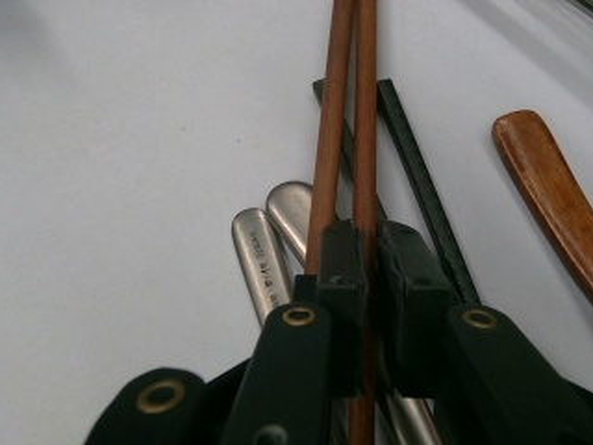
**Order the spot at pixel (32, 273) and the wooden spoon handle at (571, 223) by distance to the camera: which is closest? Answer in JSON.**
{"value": "wooden spoon handle at (571, 223)"}

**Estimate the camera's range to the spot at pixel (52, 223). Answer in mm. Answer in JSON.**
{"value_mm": 142}

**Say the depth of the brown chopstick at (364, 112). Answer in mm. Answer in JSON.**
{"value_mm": 116}

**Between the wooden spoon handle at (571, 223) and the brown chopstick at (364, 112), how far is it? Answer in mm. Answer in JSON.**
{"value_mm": 67}

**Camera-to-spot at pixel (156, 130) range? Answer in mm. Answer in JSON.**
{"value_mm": 150}

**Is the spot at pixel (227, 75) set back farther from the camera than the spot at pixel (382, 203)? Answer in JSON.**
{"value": true}

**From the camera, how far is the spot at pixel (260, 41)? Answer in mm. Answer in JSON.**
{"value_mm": 159}

